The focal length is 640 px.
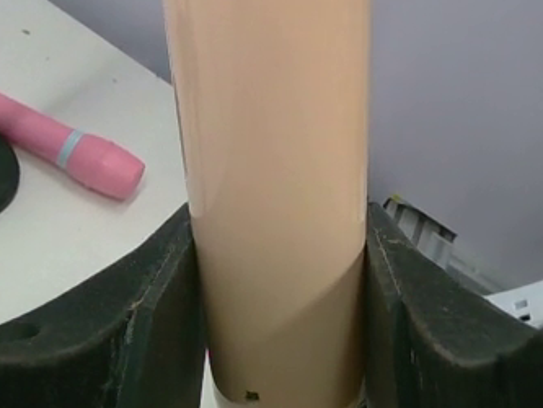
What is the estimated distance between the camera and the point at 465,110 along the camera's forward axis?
2.169 feet

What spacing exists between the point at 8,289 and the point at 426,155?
0.443 metres

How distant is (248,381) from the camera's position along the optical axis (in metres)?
0.117

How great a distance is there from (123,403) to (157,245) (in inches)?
1.61

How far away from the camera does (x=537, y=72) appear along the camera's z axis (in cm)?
60.7

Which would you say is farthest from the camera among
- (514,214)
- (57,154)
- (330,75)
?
(514,214)

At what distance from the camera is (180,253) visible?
111mm

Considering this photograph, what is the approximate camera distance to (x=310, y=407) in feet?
0.391

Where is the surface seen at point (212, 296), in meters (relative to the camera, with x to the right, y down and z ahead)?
(-0.010, 0.016, 0.114)

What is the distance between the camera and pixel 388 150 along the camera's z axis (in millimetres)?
727

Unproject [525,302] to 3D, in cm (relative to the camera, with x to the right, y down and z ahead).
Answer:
(16.3, 6.3, 40.5)

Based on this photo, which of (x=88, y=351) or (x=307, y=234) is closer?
(x=88, y=351)

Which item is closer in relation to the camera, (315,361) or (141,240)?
(315,361)

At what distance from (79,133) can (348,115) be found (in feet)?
1.708

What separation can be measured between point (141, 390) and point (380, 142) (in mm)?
662

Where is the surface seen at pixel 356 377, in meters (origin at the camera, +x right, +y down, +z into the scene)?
(0.016, 0.033, 0.124)

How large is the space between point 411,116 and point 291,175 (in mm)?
621

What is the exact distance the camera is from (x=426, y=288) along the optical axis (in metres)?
0.093

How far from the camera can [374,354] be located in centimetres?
10.8

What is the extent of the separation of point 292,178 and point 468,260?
2.301 ft

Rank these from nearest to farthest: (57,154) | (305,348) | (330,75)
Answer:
(330,75)
(305,348)
(57,154)

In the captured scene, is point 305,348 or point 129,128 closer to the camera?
point 305,348

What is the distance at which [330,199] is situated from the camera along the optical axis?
0.099m
